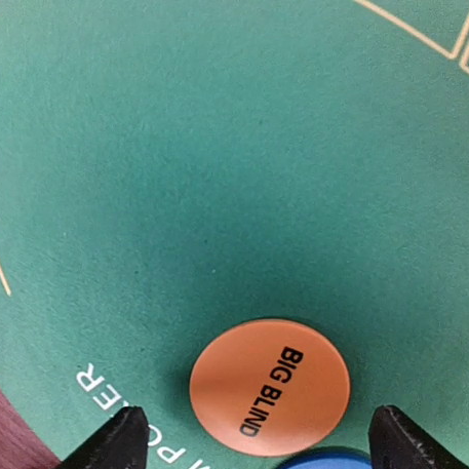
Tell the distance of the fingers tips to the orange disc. 0.6 inches
